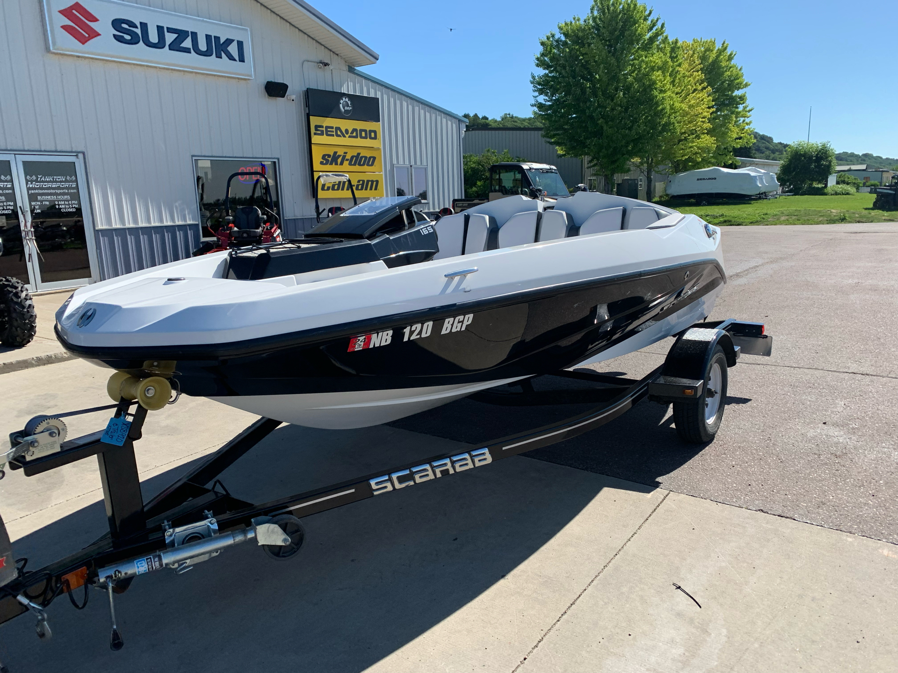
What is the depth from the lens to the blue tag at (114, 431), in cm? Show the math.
Edge pixels: (122, 417), (110, 444)
True size across the line of sight ≈ 9.7 cm
Size in pixels = √((122 - 110)² + (444 - 417)²) = 30 px
Focal length ≈ 650 px
Depth = focal length · true size / size in pixels = 650 · 9.7 / 30 = 210.2 cm
